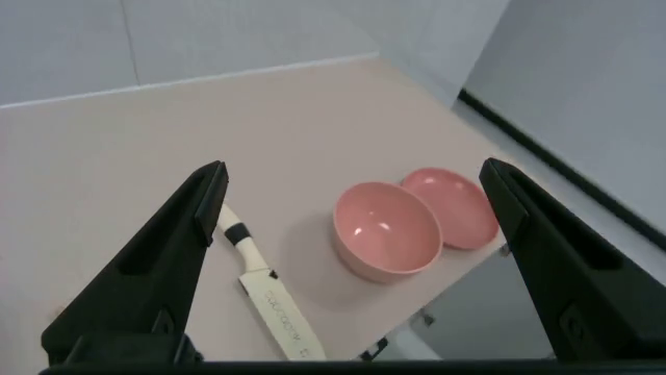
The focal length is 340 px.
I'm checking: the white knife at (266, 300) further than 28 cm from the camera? yep
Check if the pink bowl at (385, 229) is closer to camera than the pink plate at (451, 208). yep
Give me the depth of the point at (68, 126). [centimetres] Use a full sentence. From the lens, the point at (68, 126) is about 53.4 cm away.
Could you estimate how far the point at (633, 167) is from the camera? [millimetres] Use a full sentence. The estimated depth of the point at (633, 167) from the camera is 1666 mm.
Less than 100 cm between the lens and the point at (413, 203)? yep
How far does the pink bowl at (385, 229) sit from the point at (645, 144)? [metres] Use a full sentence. The vector from the point at (645, 144) to the pink bowl at (385, 229) has a length of 1.783 m.
